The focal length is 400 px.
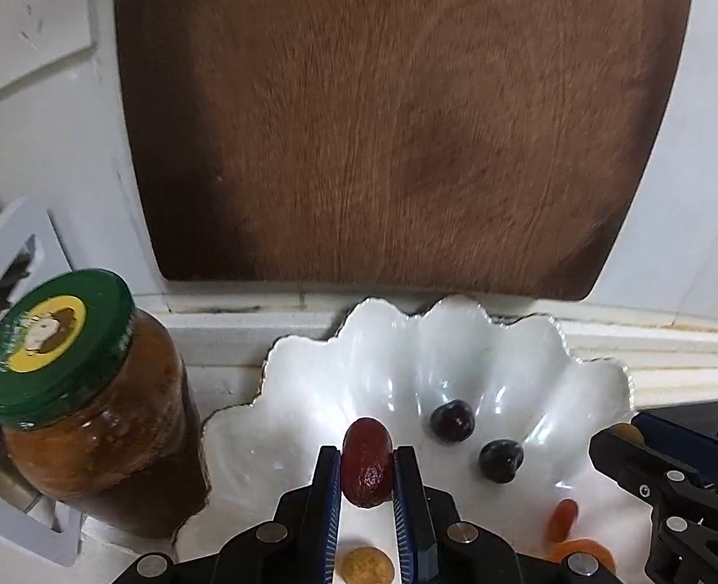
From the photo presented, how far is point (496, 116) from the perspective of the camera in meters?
0.162

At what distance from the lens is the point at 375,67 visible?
0.149 meters

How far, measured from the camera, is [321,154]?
0.176m

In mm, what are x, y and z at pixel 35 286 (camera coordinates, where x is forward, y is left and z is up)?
(182, 197, 13)

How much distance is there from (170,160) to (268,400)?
0.136m

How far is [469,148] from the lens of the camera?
173mm

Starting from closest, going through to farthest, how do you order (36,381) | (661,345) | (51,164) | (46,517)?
(36,381), (46,517), (51,164), (661,345)

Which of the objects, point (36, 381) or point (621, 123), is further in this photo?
point (621, 123)

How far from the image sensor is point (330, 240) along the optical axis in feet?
0.675

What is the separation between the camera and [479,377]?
0.853 ft

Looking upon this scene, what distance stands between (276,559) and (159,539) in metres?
0.186

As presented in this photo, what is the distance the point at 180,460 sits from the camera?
0.517 feet

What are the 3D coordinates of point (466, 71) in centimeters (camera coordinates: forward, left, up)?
(14.9, -4.5, 9.8)

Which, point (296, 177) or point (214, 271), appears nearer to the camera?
point (296, 177)

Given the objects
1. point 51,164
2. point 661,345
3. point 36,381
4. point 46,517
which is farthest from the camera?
point 661,345

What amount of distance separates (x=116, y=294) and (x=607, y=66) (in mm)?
239

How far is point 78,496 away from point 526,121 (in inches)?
10.15

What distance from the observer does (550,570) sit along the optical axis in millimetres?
56

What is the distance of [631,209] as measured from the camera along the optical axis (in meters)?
0.221

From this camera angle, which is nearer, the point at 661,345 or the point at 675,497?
the point at 675,497

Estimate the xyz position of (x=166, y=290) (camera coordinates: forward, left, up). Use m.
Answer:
(0.264, 0.140, 0.005)

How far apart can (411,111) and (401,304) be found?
137mm

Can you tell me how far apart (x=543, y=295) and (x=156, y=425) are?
0.222 meters
